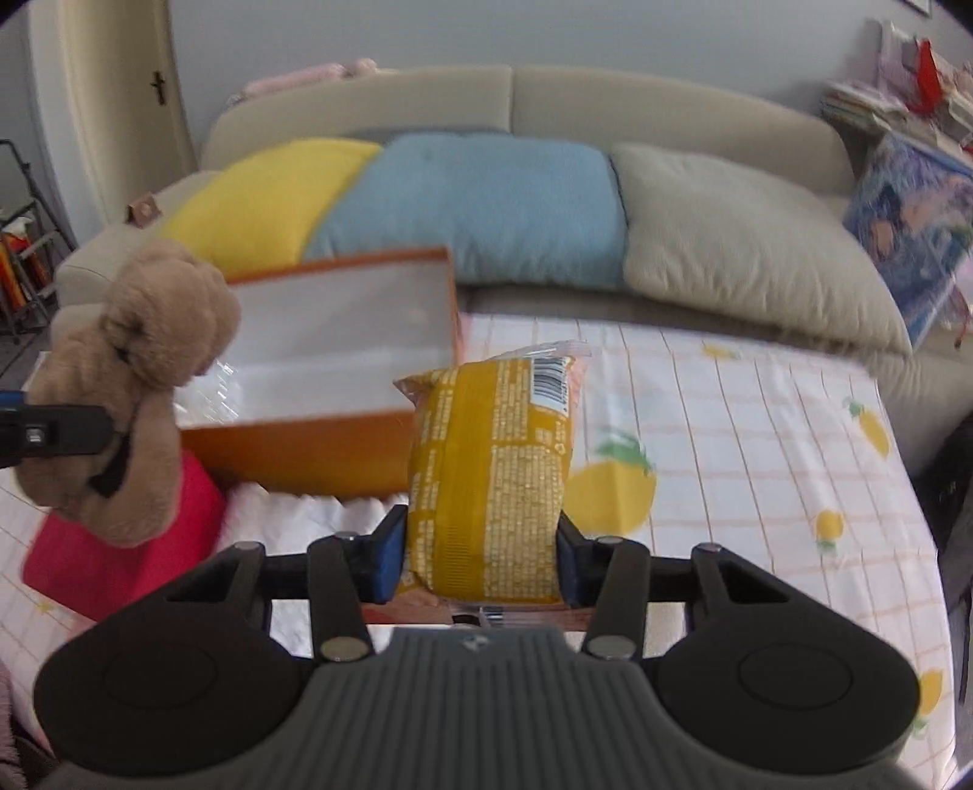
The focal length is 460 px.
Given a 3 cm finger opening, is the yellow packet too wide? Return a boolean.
True
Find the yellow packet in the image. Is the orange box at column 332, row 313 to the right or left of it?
Left
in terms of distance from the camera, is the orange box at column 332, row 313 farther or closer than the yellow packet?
Farther
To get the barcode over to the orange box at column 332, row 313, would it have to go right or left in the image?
Left
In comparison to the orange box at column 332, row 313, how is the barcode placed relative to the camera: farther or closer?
Closer
